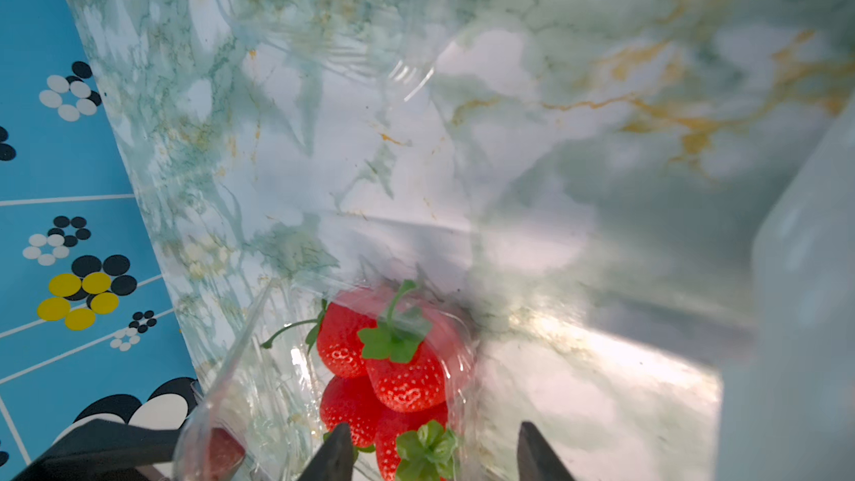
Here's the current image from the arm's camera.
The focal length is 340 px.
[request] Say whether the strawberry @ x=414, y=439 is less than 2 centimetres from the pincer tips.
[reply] no
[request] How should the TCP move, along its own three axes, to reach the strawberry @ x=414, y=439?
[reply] left 0.5 centimetres; down 3.5 centimetres; forward 2.6 centimetres
